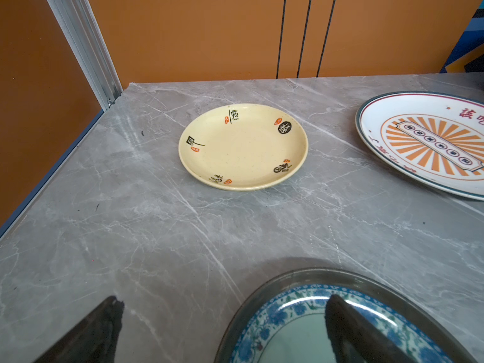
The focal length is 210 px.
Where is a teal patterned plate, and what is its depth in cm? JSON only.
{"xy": [288, 335], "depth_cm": 14.2}
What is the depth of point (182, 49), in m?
0.388
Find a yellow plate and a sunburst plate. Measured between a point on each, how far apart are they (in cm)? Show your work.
Yellow plate: at (243, 146), depth ≈ 27.4 cm
Sunburst plate: at (443, 145), depth ≈ 24.4 cm
Difference in the image plane ≈ 22.8 cm
Depth difference = 27.4 − 24.4 = 3.0 cm
Distance = √(difference in the image plane² + depth difference²) = √(22.8² + 3.0²) = 23.0 cm
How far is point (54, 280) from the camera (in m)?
0.181
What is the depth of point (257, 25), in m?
0.352
